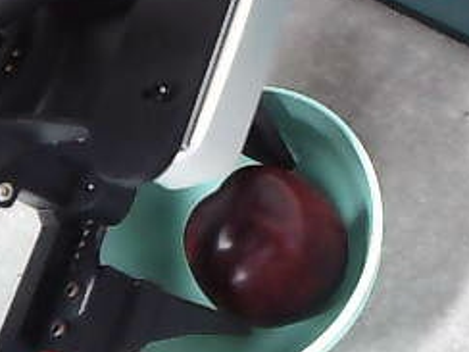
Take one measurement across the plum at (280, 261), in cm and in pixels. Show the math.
Physical size ≈ 5.9 cm
Edges: (218, 192), (319, 305)
Apparent size = √((319 − 218)² + (305 − 192)²) = 152 px
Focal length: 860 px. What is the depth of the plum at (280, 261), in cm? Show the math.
Depth = focal length × physical size ÷ apparent size = 860 × 5.9 ÷ 152 = 33.4 cm
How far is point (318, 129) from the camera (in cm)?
35.0
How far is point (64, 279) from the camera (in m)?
0.268
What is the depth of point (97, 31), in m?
0.227
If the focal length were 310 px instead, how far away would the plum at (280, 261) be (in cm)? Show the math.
Depth = focal length × physical size ÷ apparent size = 310 × 5.9 ÷ 152 = 12.0 cm
